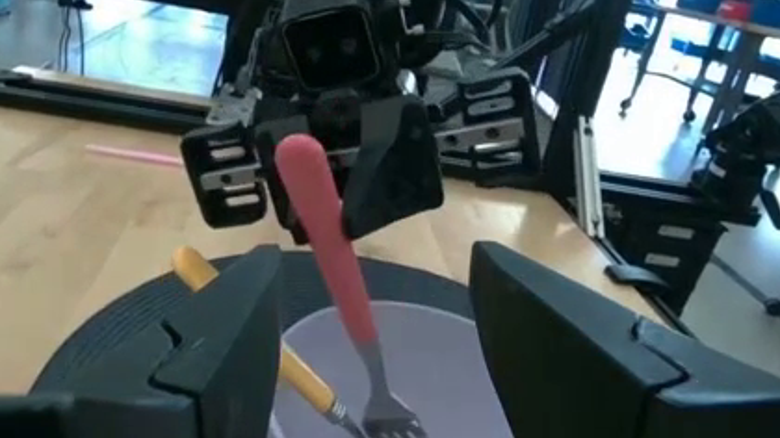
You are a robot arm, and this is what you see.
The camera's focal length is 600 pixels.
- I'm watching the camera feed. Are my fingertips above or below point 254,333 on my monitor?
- The fingertips appear above point 254,333 in the picture.
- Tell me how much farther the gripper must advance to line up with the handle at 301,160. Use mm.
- 114 mm ahead.
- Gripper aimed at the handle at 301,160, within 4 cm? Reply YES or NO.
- YES
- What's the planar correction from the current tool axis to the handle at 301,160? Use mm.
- You'd move 16 mm left and 22 mm down.
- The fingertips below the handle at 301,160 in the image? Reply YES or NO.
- YES.
